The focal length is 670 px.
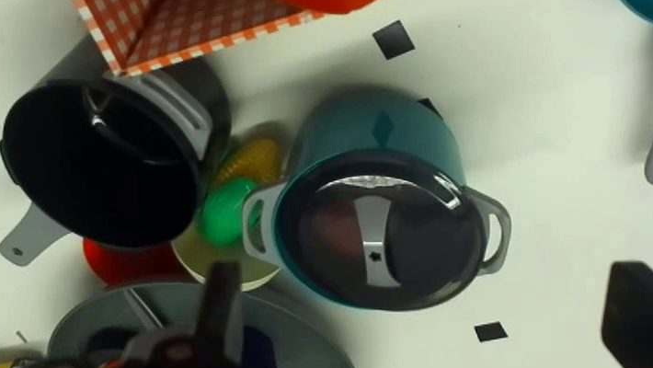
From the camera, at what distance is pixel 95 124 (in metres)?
0.422

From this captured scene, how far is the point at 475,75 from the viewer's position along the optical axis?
410 mm

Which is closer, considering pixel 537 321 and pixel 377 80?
pixel 377 80

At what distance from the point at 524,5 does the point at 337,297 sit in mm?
198

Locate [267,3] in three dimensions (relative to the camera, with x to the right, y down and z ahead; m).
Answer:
(-0.027, -0.081, 0.305)

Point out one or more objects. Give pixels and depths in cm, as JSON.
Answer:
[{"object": "blue pot", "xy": [377, 128], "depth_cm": 36.6}, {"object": "lid", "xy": [374, 234], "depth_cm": 35.8}]

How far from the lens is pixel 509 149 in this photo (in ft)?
1.435

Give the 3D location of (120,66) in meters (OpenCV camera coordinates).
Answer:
(-0.094, -0.053, 0.304)

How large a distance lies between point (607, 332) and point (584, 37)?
0.272 meters

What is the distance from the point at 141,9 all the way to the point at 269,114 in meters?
0.125

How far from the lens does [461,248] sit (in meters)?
0.366

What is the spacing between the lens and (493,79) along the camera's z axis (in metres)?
0.411

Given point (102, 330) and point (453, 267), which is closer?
point (453, 267)

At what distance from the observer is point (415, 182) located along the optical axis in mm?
345

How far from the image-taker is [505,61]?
40.4cm

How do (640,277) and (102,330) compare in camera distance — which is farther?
(102,330)

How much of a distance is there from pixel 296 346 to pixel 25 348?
0.245m

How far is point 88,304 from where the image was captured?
1.612ft
